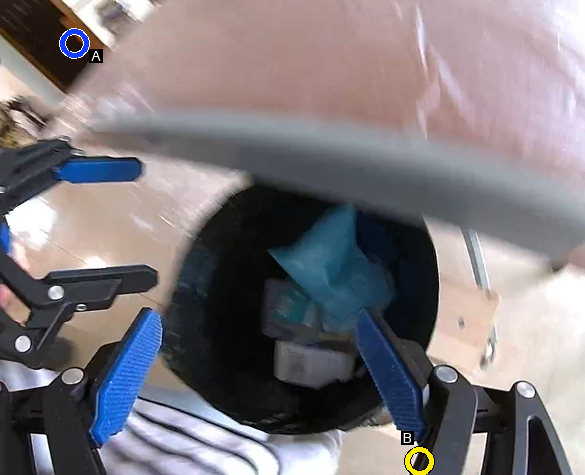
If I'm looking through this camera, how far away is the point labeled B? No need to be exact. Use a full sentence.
Relative to the camera, the point labeled B sits at a depth of 2 inches.
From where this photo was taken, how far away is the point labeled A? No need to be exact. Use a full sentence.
The image puts the point labeled A at a depth of 79 inches.
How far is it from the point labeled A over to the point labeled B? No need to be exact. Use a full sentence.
A string stretched from the point labeled A to the point labeled B would measure 139 inches.
